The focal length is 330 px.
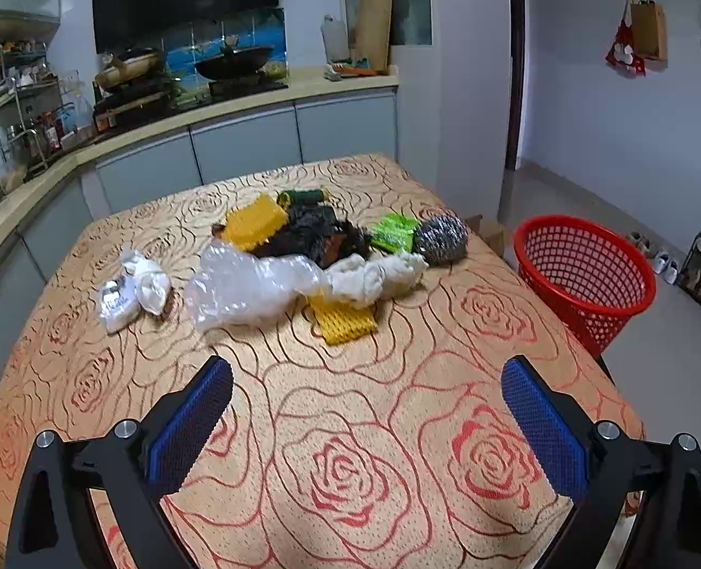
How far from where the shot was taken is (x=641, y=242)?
129.6 cm

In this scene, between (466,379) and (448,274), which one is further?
(448,274)

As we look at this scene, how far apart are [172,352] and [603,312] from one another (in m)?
0.425

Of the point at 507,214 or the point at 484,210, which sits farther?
the point at 507,214

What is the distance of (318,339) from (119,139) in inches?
41.02

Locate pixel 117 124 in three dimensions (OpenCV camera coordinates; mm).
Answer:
(-989, -649, 1025)

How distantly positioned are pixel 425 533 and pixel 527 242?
1.273ft

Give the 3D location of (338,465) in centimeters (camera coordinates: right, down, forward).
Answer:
(-0.9, 11.8, 19.5)

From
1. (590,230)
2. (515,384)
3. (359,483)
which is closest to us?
(515,384)

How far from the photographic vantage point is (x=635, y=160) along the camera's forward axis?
4.307 ft

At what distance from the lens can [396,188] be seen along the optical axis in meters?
0.499

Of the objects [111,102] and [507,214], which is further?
[507,214]

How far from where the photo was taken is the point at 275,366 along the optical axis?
263mm

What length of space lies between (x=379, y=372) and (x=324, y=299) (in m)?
0.075

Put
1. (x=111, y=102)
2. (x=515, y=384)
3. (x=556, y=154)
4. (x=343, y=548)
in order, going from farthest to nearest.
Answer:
(x=556, y=154)
(x=111, y=102)
(x=343, y=548)
(x=515, y=384)

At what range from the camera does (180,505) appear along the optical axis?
0.168m

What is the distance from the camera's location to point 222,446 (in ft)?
0.678

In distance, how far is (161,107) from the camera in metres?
0.967

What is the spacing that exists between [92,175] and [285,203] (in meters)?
0.940

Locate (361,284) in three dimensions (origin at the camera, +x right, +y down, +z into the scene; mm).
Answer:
(8, 0, 258)

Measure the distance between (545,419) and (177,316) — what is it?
1.102 feet

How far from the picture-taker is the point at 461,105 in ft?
2.985

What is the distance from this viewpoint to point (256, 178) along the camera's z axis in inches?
23.06
